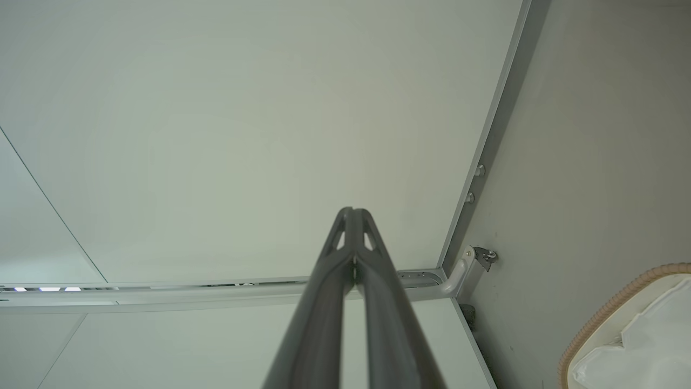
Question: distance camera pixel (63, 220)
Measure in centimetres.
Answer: approx. 68.8 cm

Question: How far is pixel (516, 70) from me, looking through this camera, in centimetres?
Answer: approx. 64.3 cm

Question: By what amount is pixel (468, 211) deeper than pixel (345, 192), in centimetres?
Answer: approx. 13.7 cm

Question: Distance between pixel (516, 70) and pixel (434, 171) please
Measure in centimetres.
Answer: approx. 31.4 cm

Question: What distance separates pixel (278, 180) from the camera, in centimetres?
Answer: approx. 69.8 cm

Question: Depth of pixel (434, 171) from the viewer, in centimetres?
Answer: approx. 72.4 cm

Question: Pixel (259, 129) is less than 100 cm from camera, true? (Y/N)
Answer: Y

